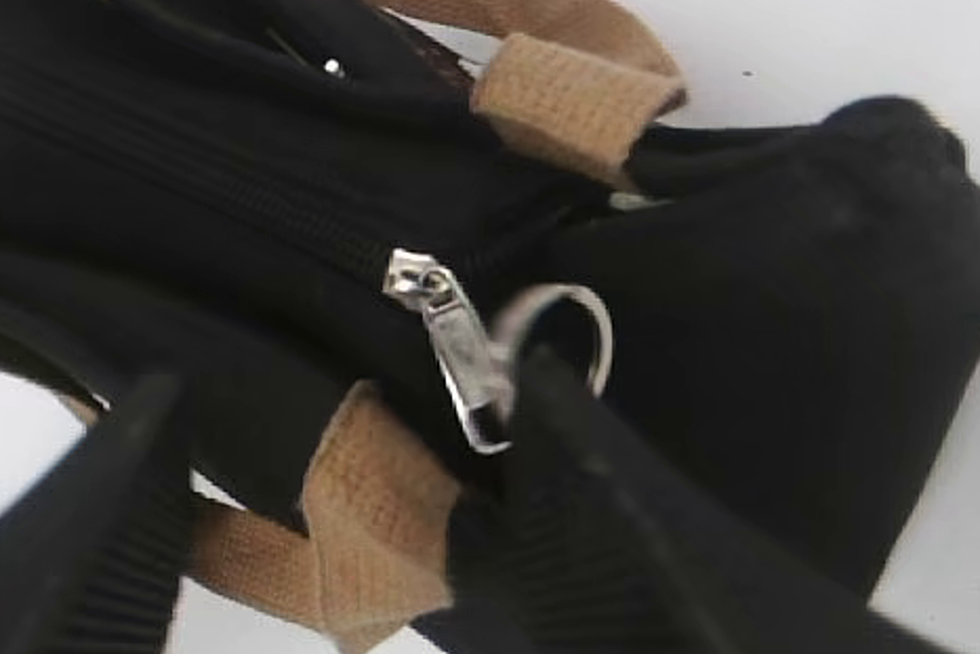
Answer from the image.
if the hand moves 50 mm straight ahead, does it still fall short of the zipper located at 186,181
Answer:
yep
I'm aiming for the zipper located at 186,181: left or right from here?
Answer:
left
